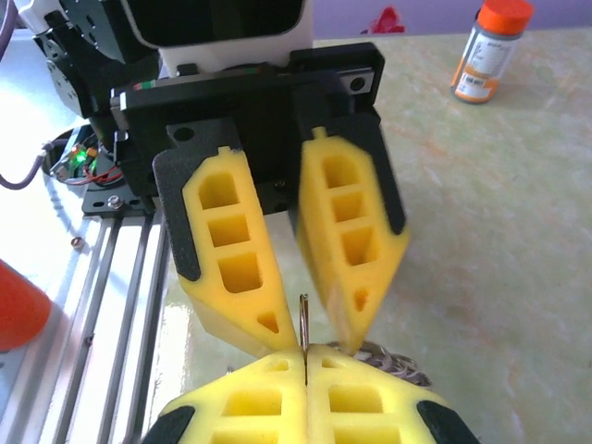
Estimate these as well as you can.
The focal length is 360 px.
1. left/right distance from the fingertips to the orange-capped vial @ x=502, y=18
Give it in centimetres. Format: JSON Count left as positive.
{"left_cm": -21.3}
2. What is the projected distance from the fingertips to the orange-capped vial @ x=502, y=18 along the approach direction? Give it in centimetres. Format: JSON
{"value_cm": 36.2}
